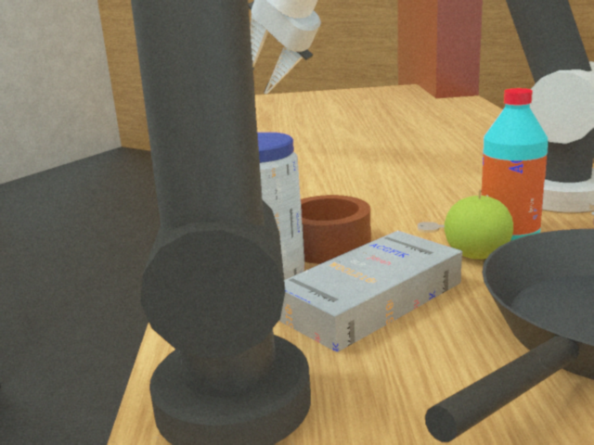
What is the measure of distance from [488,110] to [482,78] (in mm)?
1595

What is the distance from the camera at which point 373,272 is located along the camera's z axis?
62.7 cm

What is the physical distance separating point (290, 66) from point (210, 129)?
0.696 m

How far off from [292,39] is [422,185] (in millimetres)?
297

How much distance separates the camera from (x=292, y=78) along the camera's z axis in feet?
11.514

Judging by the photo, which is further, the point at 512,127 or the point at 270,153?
the point at 512,127

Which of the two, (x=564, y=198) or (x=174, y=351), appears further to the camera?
(x=564, y=198)

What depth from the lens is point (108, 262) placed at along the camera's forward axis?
2.685 m

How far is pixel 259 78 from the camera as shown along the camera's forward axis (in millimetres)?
3642

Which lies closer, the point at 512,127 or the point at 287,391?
the point at 287,391

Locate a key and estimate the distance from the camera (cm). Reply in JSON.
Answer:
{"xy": [429, 227], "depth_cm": 81.1}

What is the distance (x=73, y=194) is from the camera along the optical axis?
358.9cm

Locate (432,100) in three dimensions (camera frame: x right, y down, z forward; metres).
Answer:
(0.326, -0.295, 1.562)

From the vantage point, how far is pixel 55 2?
3.959 metres

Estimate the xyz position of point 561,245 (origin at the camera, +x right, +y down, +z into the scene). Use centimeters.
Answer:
(27.4, 2.4, 67.0)

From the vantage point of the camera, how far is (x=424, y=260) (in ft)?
2.116

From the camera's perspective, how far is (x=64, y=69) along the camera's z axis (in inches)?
160.95

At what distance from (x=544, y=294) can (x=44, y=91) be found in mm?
3917
